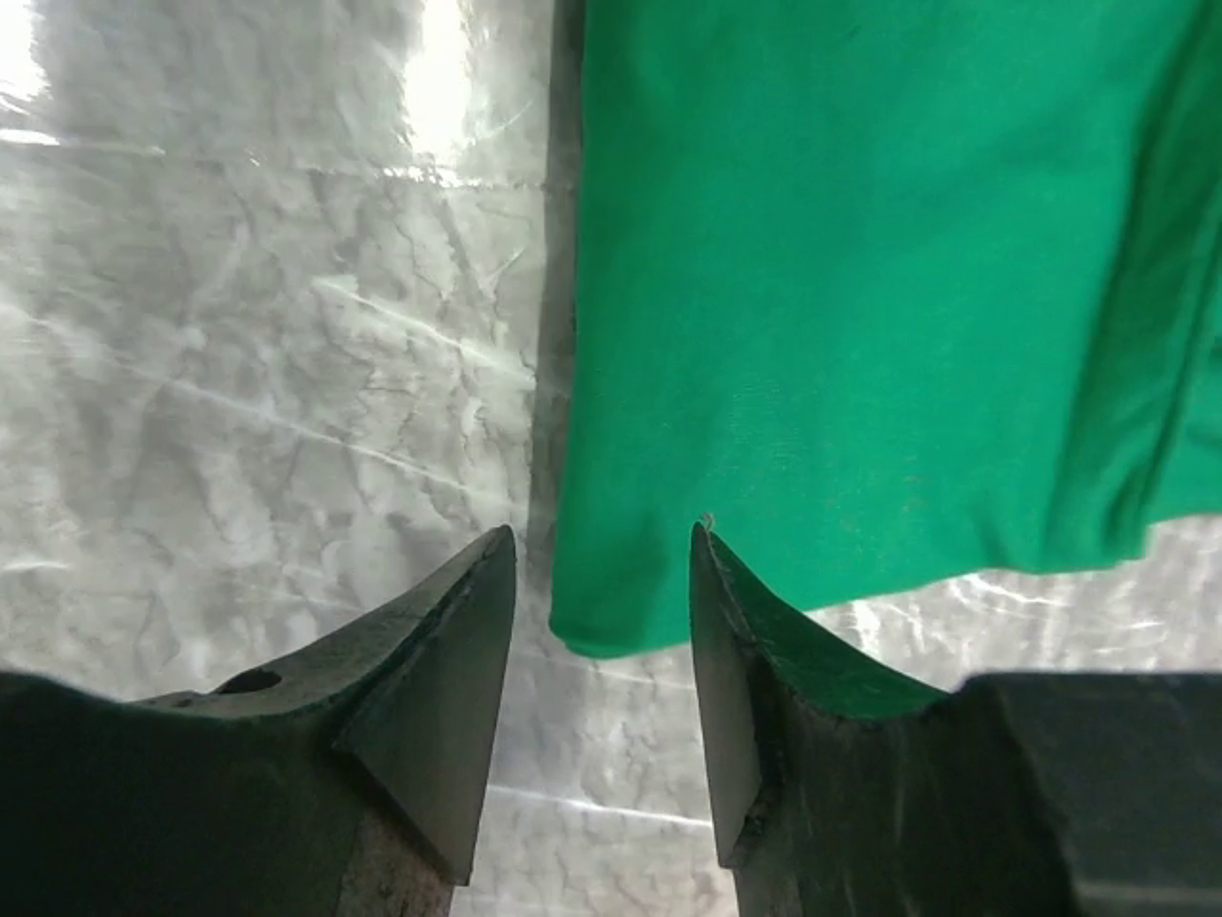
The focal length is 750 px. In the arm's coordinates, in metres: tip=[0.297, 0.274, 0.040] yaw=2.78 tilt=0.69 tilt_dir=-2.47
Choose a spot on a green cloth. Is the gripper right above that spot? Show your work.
Green cloth: at (902, 316)
Spot straight below the gripper: (568, 513)
Gap right in the image: about 0.080 m
Gap up in the image: about 0.040 m
Image right, in the arm's axes = (cos(yaw), sin(yaw)) = (cos(2.78), sin(2.78)) = (-0.935, 0.354)
Image up, in the arm's axes = (-sin(yaw), cos(yaw)) = (-0.354, -0.935)
Move = gap right * image right + gap up * image up = 0.080 * (-0.935, 0.354) + 0.040 * (-0.354, -0.935) = (-0.089, -0.009) m
Goal = tip + move = (0.297, 0.274) + (-0.089, -0.009) = (0.208, 0.265) m
Distance to move = sqrt((-0.089)^2 + (-0.009)^2) = 0.089 m
Lined up (within 0.02 m)? 0.089 >= 0.02, so no
